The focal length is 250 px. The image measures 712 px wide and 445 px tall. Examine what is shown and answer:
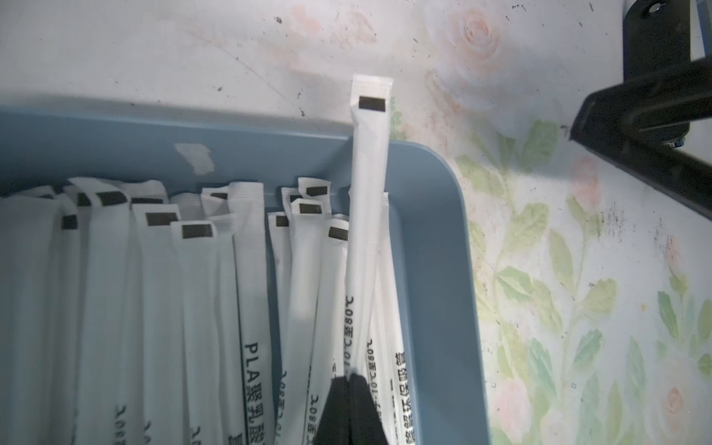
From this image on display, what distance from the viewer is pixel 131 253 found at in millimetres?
94

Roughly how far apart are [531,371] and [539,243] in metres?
0.088

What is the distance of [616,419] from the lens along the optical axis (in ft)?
0.687

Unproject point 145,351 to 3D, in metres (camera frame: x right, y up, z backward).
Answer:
(-0.074, -0.039, -0.091)

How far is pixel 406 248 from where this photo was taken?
0.147m

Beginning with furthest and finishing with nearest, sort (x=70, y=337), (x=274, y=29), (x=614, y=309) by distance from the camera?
(x=614, y=309) → (x=274, y=29) → (x=70, y=337)

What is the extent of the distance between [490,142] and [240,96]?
167 mm

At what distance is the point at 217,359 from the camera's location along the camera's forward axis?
0.328 feet

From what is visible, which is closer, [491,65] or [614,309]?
[491,65]

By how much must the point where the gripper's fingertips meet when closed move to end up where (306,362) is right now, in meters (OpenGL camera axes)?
(-0.018, -0.001, -0.015)

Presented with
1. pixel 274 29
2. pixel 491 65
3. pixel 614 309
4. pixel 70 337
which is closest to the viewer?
pixel 70 337

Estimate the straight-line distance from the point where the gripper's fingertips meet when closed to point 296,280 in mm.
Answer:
44

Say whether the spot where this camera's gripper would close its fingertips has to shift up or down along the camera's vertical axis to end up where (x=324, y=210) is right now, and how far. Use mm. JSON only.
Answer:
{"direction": "up", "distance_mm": 63}

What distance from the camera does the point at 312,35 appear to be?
0.138m

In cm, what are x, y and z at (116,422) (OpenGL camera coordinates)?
(-8.0, -6.0, -8.6)

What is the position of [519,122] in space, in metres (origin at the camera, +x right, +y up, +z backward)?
(0.134, 0.084, -0.195)

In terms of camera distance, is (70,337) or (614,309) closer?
(70,337)

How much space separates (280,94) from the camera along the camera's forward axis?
0.423 feet

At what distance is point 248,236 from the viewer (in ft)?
0.353

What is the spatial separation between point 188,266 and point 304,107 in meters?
0.092

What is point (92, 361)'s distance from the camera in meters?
0.085

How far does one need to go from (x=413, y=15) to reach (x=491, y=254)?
0.523ft

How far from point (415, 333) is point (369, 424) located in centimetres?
8.0

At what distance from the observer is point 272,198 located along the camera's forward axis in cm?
12.3

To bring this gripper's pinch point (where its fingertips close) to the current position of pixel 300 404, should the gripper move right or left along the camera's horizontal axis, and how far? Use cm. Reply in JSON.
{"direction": "left", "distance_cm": 2.0}

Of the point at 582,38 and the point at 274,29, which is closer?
the point at 274,29

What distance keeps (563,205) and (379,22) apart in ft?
0.639
